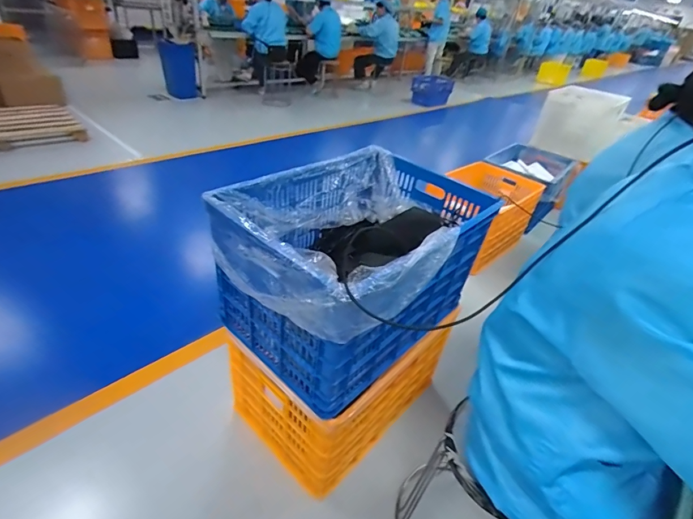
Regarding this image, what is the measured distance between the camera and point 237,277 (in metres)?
0.822

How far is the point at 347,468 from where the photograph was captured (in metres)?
1.161

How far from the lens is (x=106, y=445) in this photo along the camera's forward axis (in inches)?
46.26

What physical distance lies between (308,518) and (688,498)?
3.005ft

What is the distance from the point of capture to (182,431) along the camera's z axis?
4.187 ft

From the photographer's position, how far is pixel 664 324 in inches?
16.19

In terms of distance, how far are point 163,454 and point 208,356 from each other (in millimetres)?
348

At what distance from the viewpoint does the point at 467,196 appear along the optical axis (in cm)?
117.7

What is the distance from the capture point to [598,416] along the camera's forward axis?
52.3 centimetres

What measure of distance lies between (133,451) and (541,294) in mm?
1285

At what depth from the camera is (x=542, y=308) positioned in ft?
1.814

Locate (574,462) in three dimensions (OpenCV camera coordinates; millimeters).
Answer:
(320, 286, 534)

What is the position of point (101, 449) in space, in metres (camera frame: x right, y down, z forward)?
(-0.758, 0.587, 1.160)

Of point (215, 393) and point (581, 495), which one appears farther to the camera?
point (215, 393)

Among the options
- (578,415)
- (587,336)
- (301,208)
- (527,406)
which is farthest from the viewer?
(301,208)

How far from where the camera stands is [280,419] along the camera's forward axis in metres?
1.110

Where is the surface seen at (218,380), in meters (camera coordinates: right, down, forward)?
(-0.466, 0.442, 1.374)

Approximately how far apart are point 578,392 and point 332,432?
56.9cm

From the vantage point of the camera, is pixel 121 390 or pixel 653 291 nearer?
pixel 653 291

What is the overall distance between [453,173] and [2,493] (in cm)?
261.6

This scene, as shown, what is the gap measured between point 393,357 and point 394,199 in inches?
20.80

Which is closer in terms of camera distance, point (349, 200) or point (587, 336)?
point (587, 336)

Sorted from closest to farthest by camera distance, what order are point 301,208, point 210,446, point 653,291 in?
point 653,291 < point 301,208 < point 210,446
